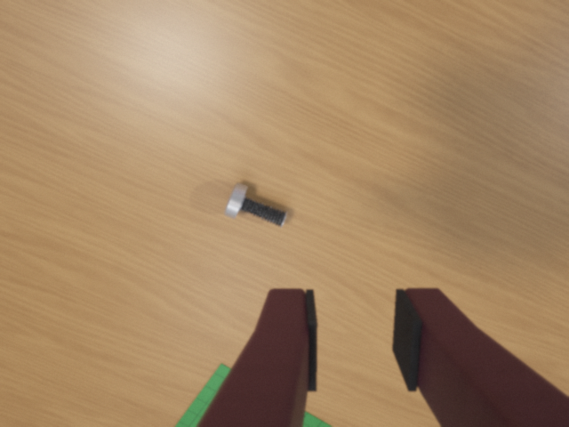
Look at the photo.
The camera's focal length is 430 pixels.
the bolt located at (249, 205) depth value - 272 mm.
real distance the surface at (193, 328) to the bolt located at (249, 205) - 110 mm.
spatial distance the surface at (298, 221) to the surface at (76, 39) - 176 mm.
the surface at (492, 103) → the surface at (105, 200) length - 254 mm.
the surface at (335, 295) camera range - 306 mm.
